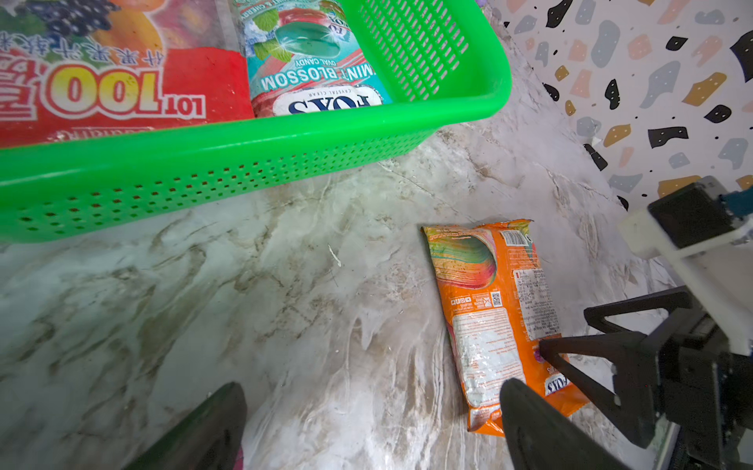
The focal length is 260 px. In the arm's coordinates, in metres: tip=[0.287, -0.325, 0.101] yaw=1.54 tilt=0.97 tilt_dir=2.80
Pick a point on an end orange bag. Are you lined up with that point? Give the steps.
End orange bag: at (498, 307)
Spot straight below the gripper: (317, 386)
Error right in the picture ≈ 0.144 m
Error up in the picture ≈ 0.054 m
Picture right, in the arm's axes = (cos(yaw), sin(yaw)) = (cos(1.54), sin(1.54)) = (0.031, 1.000)
Picture up, in the arm's axes = (-sin(yaw), cos(yaw)) = (-1.000, 0.031)
Move = error right × picture right + error up × picture up = 0.144 × (0.031, 1.000) + 0.054 × (-1.000, 0.031) = (-0.050, 0.146) m
Goal = tip + move = (0.287, -0.325) + (-0.050, 0.146) = (0.237, -0.179) m
Distance to move = √((-0.050)² + 0.146²) = 0.154 m
Lined up (within 0.02 m)? 0.154 ≥ 0.02, so no
